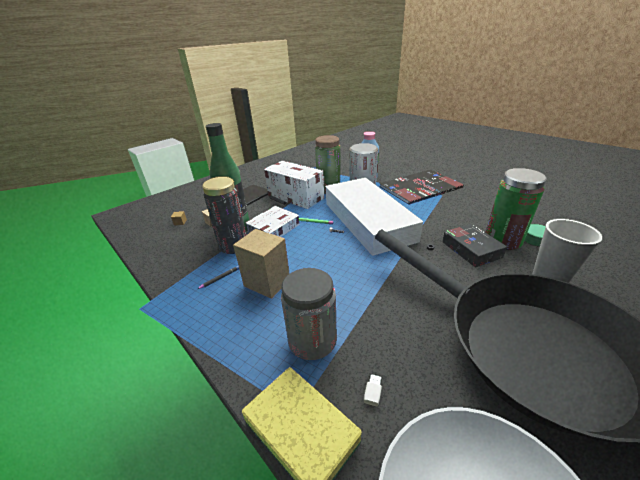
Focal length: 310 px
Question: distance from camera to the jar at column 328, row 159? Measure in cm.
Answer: It's 78.0 cm away.

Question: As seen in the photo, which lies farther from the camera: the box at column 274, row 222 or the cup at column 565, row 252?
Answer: The box is further away.

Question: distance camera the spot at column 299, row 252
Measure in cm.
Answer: The camera is 63.1 cm from the spot at column 299, row 252.

